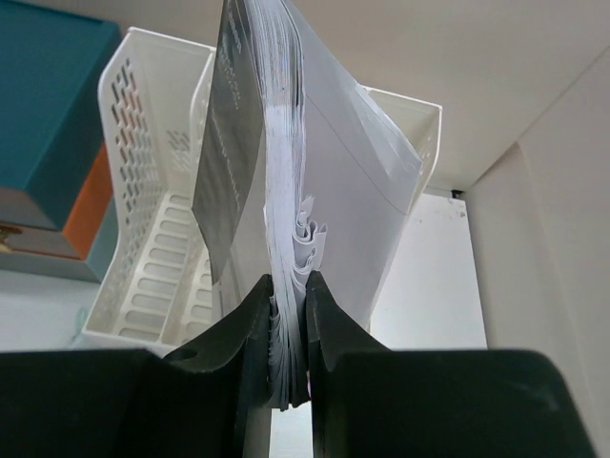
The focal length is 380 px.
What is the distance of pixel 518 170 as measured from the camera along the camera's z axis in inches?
22.76

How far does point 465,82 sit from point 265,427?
535 mm

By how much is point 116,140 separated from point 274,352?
0.343 meters

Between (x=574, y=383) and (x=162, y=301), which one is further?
(x=162, y=301)

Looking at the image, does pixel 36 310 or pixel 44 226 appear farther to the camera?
pixel 36 310

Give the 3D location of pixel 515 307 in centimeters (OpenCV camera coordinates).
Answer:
(29.9, 10.9, 53.7)

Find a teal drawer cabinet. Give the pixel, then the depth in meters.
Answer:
(48,95), 0.355 meters

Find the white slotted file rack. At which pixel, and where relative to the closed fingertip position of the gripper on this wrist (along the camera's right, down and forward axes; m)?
(142,192), offset (-0.203, -0.069, 0.327)

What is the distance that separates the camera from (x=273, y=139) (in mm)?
146

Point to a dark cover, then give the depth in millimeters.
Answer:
[231, 143], 202 millimeters

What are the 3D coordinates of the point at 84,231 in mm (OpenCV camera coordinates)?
(-247, 0, 415)

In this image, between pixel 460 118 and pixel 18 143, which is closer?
pixel 18 143

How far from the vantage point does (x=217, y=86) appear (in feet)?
0.663

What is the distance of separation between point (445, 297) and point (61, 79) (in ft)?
1.885

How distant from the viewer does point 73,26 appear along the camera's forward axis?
40.2cm

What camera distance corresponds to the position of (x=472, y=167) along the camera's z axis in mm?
658

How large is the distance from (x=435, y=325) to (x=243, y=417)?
55.5 centimetres

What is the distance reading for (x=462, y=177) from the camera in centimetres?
68.7

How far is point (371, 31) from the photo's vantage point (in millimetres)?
457

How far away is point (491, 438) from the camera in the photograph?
29 mm
